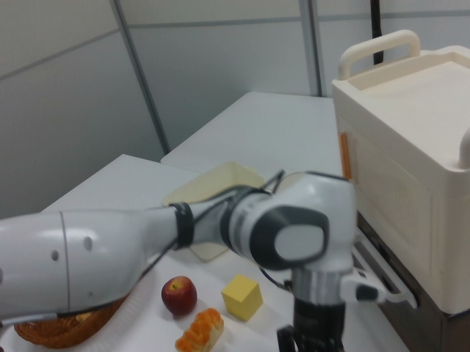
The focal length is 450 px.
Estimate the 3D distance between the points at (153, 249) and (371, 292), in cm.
30.4
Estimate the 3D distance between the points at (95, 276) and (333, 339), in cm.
35.3
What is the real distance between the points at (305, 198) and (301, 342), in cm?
23.8
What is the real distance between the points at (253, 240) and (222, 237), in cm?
8.9
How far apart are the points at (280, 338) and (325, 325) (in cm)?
10.7
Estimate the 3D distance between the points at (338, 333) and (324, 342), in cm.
2.5
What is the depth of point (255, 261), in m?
0.563
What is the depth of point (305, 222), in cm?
55.4
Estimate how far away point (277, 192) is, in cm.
59.6
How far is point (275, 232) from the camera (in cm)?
54.4
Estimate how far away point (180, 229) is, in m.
0.613
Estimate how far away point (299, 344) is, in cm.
66.2
